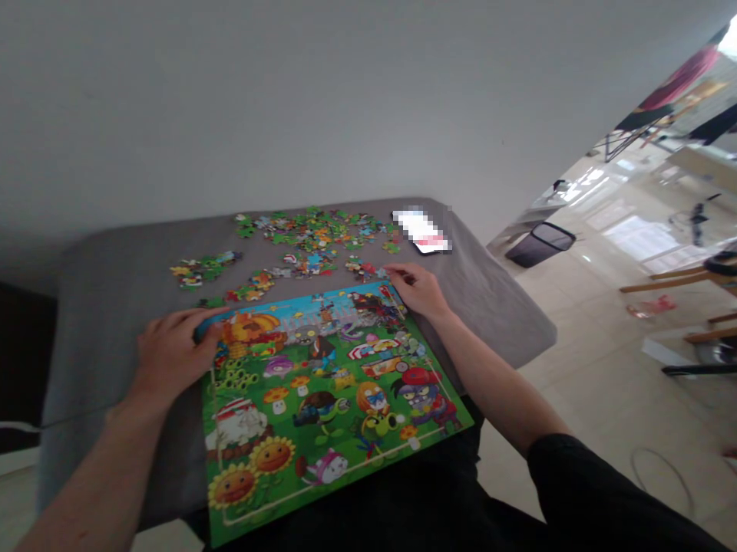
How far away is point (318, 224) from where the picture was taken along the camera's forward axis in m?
0.49

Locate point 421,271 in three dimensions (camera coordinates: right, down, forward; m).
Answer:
(0.081, -0.009, 0.370)

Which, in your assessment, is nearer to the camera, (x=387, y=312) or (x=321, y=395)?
(x=321, y=395)

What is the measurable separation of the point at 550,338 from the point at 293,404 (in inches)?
16.72

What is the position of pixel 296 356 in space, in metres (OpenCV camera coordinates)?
(-0.097, 0.147, 0.340)

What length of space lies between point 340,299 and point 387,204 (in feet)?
1.04

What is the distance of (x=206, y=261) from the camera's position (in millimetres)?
409

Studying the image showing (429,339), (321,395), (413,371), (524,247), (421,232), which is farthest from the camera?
(524,247)

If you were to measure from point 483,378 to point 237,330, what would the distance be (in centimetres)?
33.9

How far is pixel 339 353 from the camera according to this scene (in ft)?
1.15

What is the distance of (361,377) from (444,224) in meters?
0.41

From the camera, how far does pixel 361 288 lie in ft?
1.39

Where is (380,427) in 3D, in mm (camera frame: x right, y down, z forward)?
(15, 246, 297)

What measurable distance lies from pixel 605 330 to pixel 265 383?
160.1cm

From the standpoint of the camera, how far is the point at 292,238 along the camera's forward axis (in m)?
0.46

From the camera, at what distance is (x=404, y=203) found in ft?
1.81

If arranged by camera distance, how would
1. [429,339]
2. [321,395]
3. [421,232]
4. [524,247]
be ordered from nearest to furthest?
[321,395] < [429,339] < [421,232] < [524,247]

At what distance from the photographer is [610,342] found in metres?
1.15

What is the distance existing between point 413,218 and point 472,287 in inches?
8.88

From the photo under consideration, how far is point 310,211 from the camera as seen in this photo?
0.51 m

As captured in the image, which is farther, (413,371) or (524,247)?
(524,247)

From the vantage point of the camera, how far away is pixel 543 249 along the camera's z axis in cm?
125.2

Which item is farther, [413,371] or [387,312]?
[387,312]
